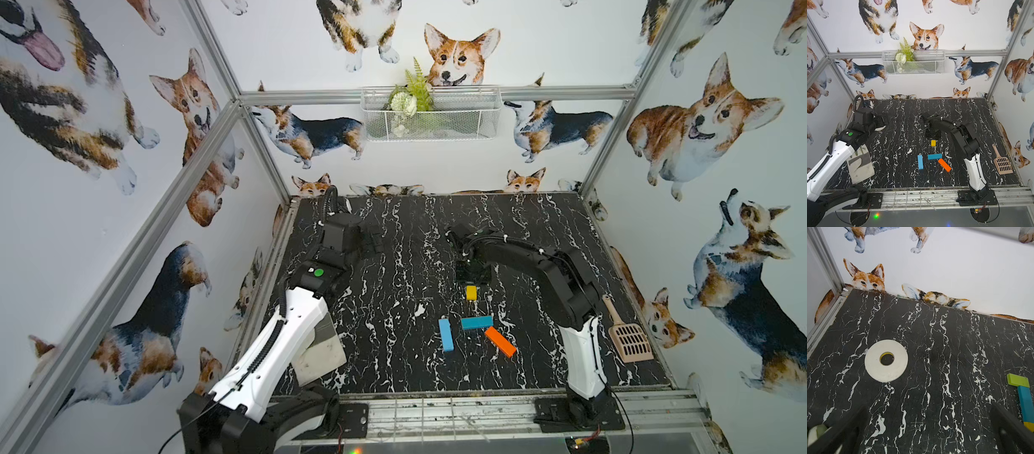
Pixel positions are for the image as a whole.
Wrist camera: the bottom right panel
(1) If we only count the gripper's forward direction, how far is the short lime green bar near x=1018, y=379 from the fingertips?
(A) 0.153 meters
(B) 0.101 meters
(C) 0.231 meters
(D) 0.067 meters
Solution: C
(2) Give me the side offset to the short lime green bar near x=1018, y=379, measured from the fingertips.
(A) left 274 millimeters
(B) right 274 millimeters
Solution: B
